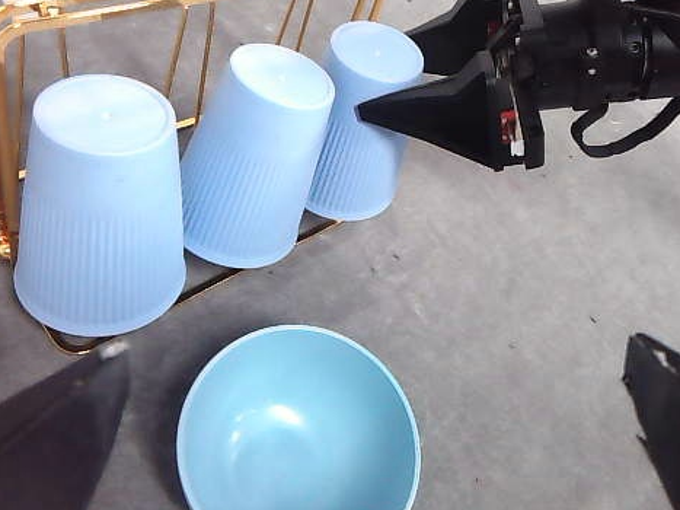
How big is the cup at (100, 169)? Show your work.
Real size ≈ 12.7 cm
Edge pixels: (100, 75), (100, 335)
Size in pixels = 335 − 75 = 260 px
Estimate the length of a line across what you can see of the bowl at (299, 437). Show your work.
Real size ≈ 12.0 cm
Edge pixels: (178, 436), (418, 436)
Size in pixels = 418 − 178 = 240 px
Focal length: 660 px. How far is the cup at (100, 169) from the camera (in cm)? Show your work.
Depth = focal length × real size ÷ size in pixels = 660 × 12.7 ÷ 260 = 32.2 cm
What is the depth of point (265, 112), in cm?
33.1
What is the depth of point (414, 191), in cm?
54.6
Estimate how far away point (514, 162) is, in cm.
35.2
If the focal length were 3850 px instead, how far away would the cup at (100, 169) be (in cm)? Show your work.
Depth = focal length × real size ÷ size in pixels = 3850 × 12.7 ÷ 260 = 188.1 cm
